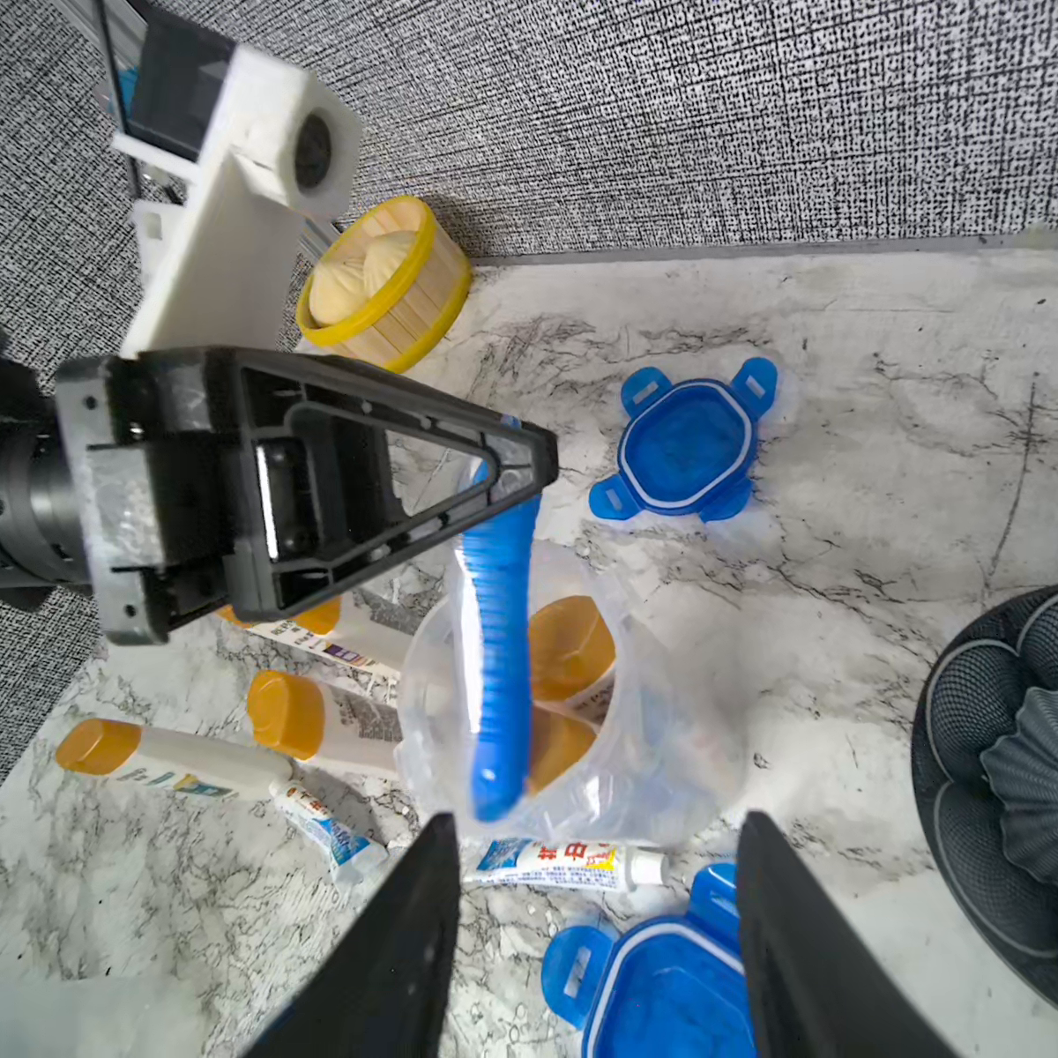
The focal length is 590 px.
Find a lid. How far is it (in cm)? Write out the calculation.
Pixel: (100, 743)
Opposite edges: (63, 741), (133, 751)
Size in the image = sqrt((133 - 63)**2 + (751 - 741)**2) = 71 px
Actual size ~ 3.7 cm
Distance from the camera = focal length * actual size / size in the image = 590 * 3.7 / 71 = 30.7 cm
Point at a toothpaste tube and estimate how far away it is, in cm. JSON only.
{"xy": [582, 865], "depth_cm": 26.9}
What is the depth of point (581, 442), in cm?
41.1
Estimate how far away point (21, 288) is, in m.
0.567
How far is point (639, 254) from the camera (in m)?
0.475
